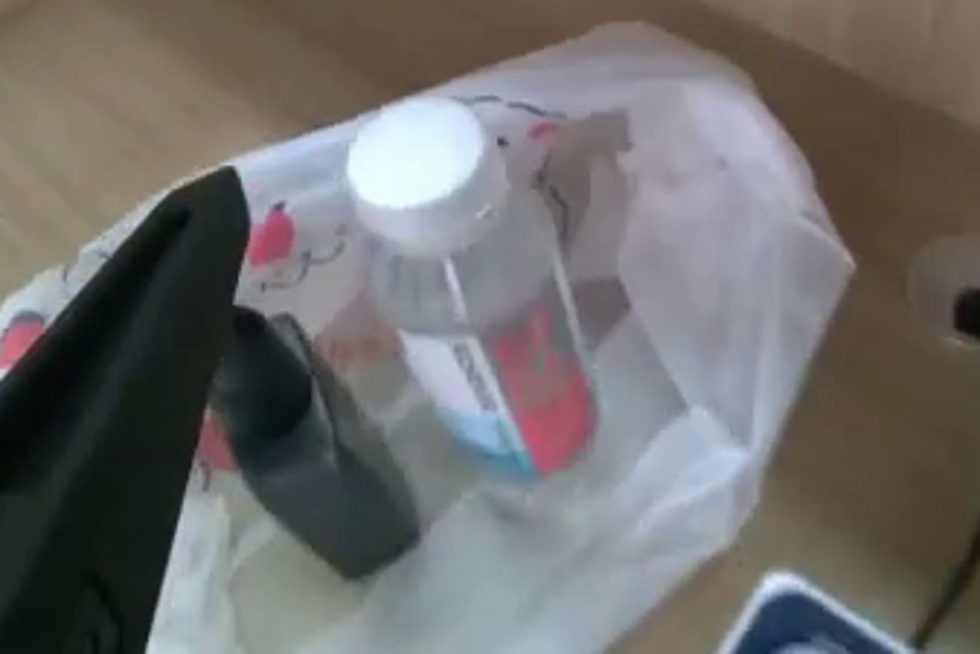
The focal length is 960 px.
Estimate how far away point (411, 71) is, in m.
0.546
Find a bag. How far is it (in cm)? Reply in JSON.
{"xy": [431, 649], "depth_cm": 34.0}
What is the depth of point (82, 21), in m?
0.622
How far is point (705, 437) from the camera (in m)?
0.332
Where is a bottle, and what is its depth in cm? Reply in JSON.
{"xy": [469, 289], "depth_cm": 26.4}
